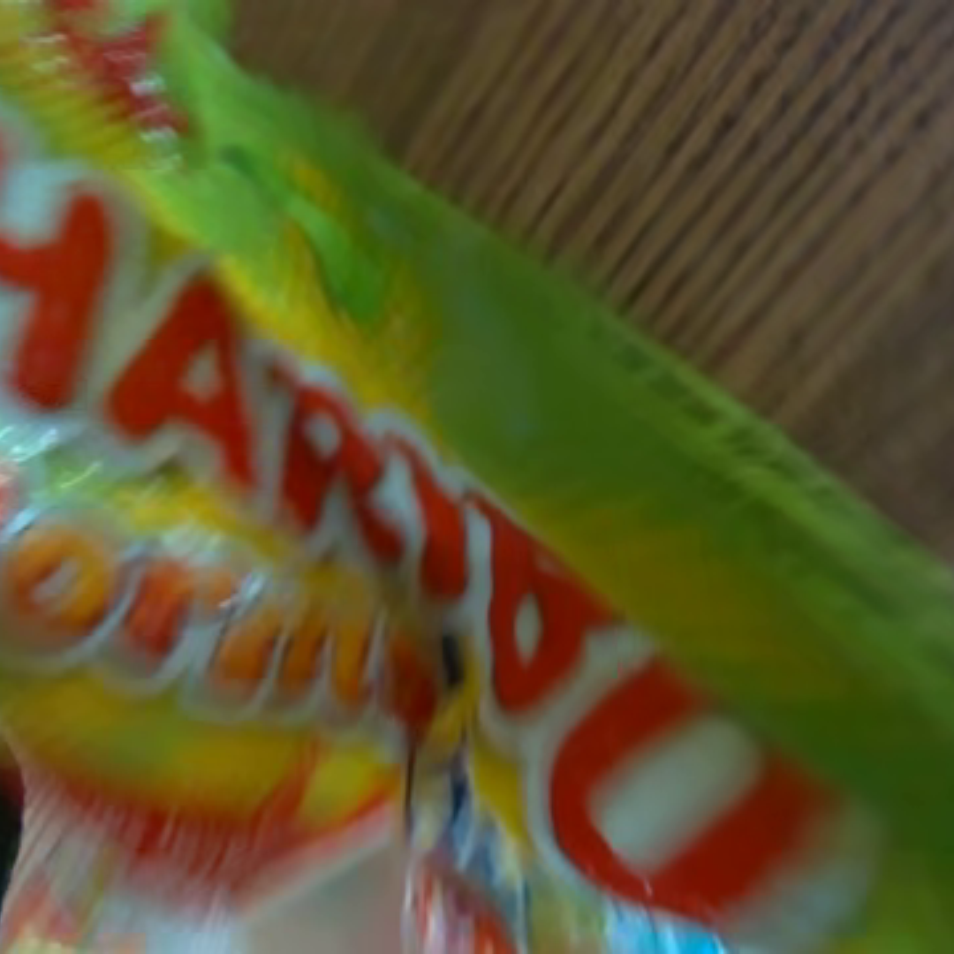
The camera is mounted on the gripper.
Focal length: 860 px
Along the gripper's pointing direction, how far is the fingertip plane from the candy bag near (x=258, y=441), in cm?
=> 2.9 cm
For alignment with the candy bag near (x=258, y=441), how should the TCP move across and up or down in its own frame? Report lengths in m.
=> 0.022 m to the left; 0.030 m up
